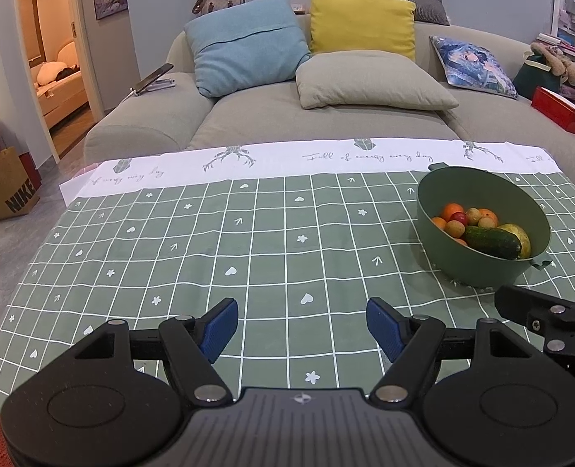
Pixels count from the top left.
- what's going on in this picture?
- a black gripper is over a table with a green checked cloth and a green bowl of produce, with a beige sofa and some pillows behind it.
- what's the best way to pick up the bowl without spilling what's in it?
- keep it level and lift slowly
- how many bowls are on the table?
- just one
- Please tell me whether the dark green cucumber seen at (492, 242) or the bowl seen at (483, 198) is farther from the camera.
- the bowl
